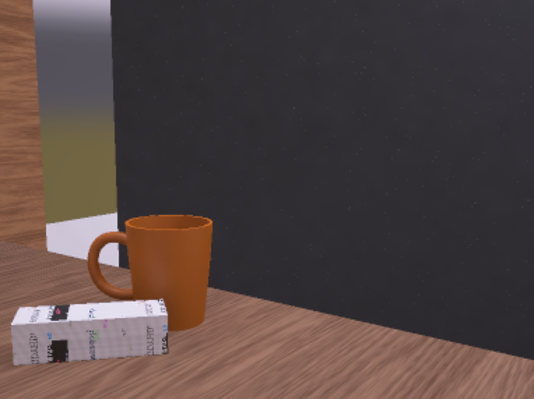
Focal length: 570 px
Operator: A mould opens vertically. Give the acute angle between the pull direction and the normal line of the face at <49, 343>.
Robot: 90°
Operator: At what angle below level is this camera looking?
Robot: 8°
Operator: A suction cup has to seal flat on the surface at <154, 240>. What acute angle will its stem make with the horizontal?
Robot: 3°
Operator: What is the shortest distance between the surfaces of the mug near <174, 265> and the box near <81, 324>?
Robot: 0.8 centimetres
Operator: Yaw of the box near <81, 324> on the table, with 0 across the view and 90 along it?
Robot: 15°
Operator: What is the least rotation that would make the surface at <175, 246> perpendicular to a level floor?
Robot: 4°
